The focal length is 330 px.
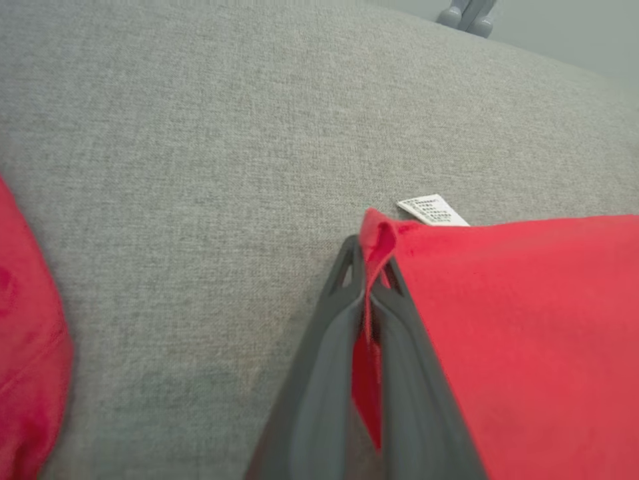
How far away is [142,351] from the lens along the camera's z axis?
10.7 centimetres

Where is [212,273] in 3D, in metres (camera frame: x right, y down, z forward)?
(-0.038, 0.012, 0.120)

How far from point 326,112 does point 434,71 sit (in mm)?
94

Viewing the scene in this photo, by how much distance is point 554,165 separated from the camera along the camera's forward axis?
18.8 centimetres

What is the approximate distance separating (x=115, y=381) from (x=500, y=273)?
14.8cm

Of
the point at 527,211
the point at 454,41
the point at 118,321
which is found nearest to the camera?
the point at 118,321

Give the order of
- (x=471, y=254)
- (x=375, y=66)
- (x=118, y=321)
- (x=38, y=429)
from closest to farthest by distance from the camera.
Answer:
(x=38, y=429)
(x=118, y=321)
(x=471, y=254)
(x=375, y=66)

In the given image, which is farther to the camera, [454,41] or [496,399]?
[454,41]

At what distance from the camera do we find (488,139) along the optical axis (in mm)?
183

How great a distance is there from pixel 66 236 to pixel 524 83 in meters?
0.29

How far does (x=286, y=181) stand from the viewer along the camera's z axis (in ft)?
0.46

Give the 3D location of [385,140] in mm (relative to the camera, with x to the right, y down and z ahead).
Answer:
(34, -51, 163)

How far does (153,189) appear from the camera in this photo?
12.7cm

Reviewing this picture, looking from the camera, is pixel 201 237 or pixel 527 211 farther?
pixel 527 211

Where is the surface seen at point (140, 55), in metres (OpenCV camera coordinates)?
(-0.083, -0.085, 0.152)

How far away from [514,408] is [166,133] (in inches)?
6.92

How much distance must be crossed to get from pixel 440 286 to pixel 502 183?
0.08m

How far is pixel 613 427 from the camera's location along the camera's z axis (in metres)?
0.12

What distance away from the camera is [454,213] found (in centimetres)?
15.1

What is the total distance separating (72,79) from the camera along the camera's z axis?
5.50 inches

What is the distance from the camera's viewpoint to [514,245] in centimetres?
14.6

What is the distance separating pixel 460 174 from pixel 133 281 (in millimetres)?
154

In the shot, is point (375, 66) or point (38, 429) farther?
point (375, 66)
